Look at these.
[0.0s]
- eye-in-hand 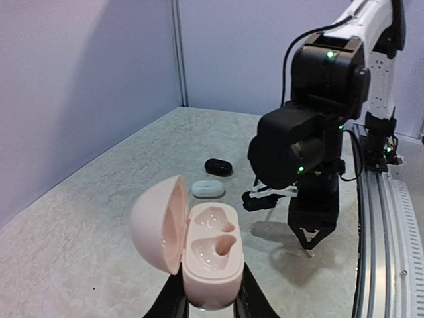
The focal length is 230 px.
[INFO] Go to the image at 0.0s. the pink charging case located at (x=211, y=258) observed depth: 2.8 in
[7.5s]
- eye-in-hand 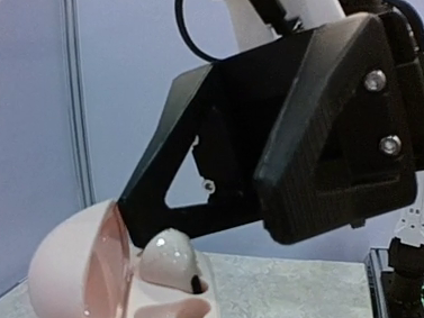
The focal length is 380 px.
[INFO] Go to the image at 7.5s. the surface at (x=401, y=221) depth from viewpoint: 22.1 in
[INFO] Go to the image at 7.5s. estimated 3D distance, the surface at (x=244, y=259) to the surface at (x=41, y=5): 29.9 in
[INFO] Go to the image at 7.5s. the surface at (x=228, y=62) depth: 5.8 in
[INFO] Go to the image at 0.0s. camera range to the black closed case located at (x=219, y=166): 20.3 in
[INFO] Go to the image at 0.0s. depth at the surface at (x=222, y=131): 28.7 in
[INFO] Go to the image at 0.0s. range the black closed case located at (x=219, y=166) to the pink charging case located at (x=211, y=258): 17.5 in
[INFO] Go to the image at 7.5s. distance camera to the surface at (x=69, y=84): 36.5 in
